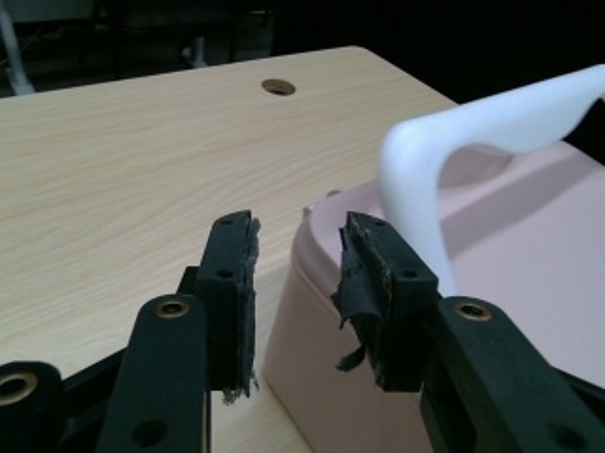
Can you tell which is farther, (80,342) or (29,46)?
(29,46)

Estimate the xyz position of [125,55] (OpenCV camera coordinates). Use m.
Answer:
(-0.837, -0.812, 1.858)

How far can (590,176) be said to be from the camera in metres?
0.266

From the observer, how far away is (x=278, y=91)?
0.585 m

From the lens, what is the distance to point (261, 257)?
0.354 m

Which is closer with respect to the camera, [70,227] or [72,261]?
[72,261]

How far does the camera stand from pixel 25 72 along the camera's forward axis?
4.732ft

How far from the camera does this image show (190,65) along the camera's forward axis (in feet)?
6.265

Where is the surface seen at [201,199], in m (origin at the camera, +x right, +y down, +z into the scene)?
(-0.098, -0.027, 0.388)

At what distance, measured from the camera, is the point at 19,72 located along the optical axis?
1420 mm

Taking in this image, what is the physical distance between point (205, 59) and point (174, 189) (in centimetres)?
174.2

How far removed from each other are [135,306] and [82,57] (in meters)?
1.801

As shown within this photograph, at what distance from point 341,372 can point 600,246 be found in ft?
0.474

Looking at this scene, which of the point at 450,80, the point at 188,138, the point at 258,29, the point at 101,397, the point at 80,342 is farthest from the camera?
the point at 258,29

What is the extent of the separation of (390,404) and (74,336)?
213mm

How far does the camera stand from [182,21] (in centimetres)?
123.2

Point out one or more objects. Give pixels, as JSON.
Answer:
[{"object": "handle", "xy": [507, 121]}]

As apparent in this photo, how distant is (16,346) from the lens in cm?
25.2
